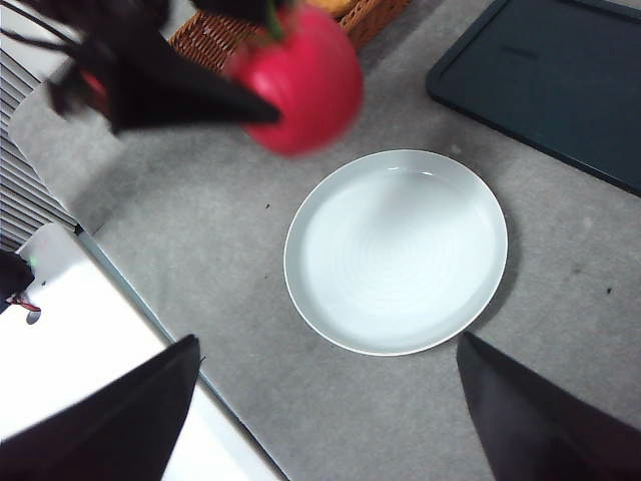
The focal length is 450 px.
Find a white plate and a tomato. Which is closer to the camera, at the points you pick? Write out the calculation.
White plate: at (397, 243), depth: about 38.7 cm
Tomato: at (307, 74), depth: about 22.4 cm
Compare the depths: 22.4 < 38.7
Closer to the camera: tomato
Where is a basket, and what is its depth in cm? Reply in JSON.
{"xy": [207, 39], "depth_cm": 54.2}
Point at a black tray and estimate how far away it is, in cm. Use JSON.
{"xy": [546, 70], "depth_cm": 40.9}
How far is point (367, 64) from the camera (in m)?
0.493
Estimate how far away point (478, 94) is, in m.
0.423
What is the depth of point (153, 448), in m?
0.097
